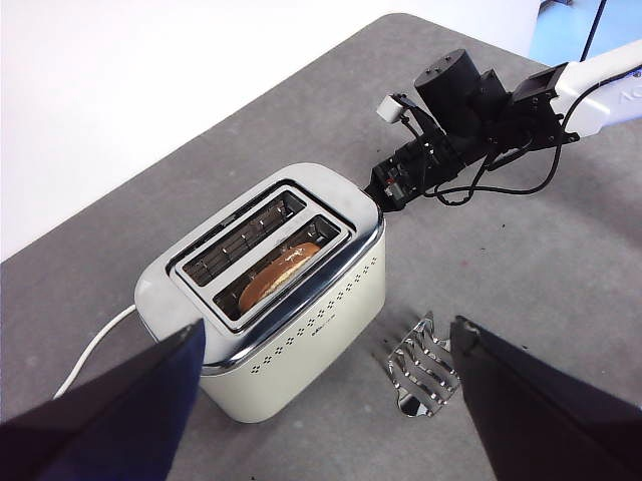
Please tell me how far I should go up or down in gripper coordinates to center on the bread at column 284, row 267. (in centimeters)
down by 10.7 cm
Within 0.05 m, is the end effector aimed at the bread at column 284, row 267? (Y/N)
N
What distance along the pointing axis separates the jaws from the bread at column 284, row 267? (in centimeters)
29.0 cm
